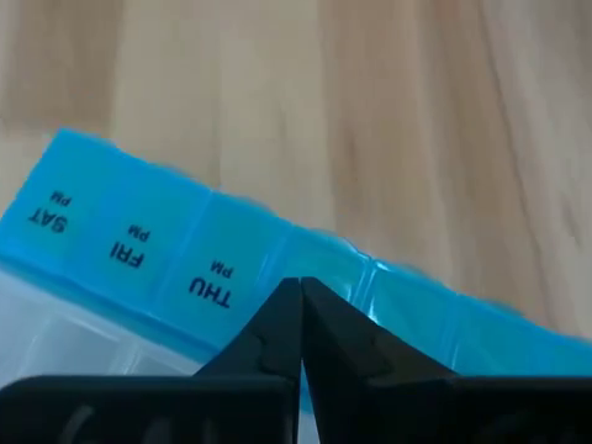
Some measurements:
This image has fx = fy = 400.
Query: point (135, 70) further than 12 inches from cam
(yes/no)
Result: no
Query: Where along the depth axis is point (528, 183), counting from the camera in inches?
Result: approximately 6.1 inches
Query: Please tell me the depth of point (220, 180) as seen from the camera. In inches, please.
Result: approximately 5.6 inches
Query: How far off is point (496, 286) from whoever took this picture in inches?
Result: approximately 5.7 inches
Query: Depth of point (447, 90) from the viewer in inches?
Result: approximately 6.4 inches
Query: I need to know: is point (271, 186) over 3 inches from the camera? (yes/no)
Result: yes
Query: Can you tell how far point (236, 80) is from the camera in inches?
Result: approximately 6.0 inches
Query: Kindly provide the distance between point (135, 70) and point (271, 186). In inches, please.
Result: approximately 2.7 inches
